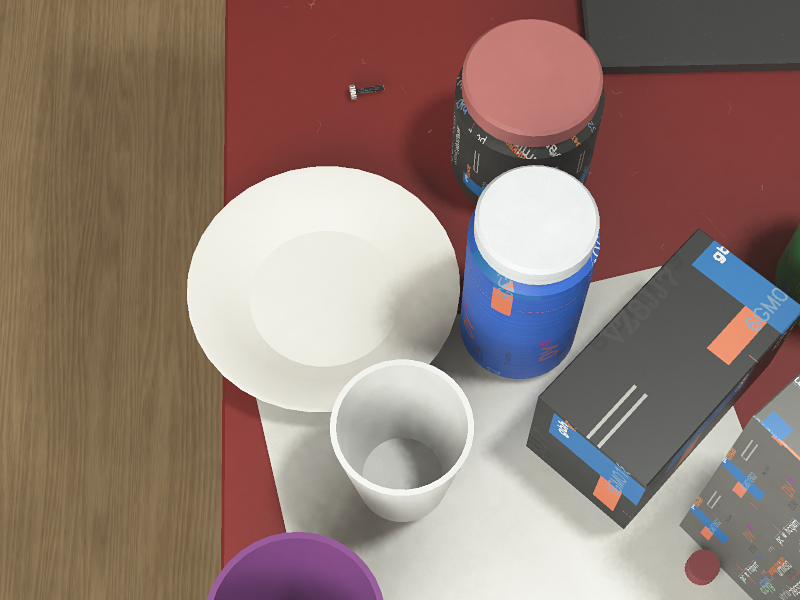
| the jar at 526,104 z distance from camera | 28.8 in |
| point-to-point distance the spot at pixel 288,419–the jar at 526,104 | 8.6 in |
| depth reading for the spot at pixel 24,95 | 68.2 in |
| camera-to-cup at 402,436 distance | 29.3 in |
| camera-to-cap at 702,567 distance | 27.8 in |
